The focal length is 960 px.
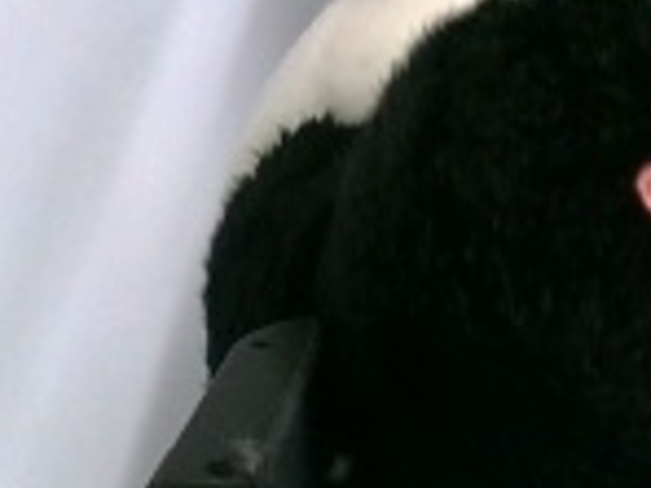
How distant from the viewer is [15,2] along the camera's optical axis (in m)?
0.27

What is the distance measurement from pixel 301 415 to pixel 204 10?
7.87 inches

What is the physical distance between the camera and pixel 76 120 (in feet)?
0.83

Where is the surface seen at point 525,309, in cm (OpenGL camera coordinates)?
(1.8, -0.6, -8.4)

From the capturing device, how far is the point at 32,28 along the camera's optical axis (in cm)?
26.5

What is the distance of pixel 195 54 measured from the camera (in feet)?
0.85

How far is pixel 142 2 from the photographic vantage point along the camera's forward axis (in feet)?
0.88

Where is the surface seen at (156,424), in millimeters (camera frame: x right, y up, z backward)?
(-37, -41, -218)

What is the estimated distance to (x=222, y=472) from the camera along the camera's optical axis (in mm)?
72

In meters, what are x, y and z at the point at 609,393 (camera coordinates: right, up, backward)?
(0.026, -0.014, -0.084)

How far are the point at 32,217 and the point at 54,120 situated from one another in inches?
1.06

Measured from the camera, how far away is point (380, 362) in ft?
0.30

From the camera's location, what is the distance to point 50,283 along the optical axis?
0.769ft

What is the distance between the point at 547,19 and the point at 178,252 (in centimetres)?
16.0

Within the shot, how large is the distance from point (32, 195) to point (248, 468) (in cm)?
18.7

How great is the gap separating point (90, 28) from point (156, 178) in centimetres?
4.8

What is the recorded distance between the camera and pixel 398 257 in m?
0.09

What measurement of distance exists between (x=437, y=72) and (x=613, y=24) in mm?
17
